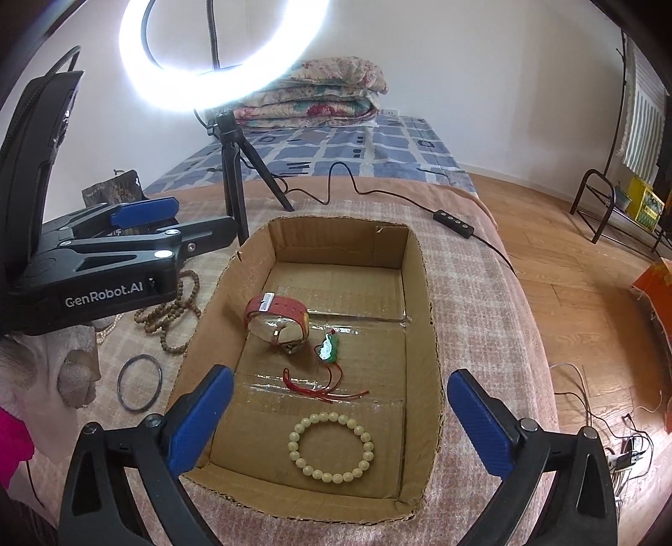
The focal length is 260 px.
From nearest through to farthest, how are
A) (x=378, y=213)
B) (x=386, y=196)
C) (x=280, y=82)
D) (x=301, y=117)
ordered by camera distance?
1. (x=378, y=213)
2. (x=386, y=196)
3. (x=280, y=82)
4. (x=301, y=117)

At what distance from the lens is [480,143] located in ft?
4.002

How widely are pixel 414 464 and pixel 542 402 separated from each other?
0.163 meters

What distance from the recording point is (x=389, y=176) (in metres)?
0.526

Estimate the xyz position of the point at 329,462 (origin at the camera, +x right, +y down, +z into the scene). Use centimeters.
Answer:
(-0.6, 12.6, 16.1)

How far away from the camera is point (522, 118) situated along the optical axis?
99.4 cm

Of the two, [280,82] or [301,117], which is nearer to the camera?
[280,82]

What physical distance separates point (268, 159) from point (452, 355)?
2.263 ft

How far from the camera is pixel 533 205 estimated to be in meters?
1.132

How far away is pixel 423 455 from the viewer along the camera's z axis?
0.130 meters

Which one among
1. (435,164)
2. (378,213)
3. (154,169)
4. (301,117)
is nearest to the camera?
(378,213)

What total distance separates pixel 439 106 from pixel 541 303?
3.945 ft

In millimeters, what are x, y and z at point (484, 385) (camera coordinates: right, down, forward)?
(135, 86, 199)

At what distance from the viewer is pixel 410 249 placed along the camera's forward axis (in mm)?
258

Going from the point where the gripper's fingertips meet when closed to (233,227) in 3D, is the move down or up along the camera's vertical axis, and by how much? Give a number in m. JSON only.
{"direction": "up", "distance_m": 0.074}

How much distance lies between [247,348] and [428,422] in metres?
0.174

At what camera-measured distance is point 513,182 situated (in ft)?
4.334

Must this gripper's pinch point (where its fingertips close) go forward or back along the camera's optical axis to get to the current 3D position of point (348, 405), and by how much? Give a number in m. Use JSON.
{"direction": "forward", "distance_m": 0.064}

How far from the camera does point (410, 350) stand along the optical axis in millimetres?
216

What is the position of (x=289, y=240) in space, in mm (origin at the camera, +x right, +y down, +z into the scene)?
(-57, -60, 294)

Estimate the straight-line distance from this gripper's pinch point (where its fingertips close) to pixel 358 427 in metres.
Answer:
0.080

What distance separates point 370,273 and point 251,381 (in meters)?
0.172

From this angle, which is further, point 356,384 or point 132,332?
point 132,332

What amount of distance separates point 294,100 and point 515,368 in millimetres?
1135

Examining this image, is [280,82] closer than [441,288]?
No

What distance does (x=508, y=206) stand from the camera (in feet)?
3.601

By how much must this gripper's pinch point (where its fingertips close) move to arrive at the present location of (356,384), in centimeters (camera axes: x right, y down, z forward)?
(1.5, 4.1, 7.7)
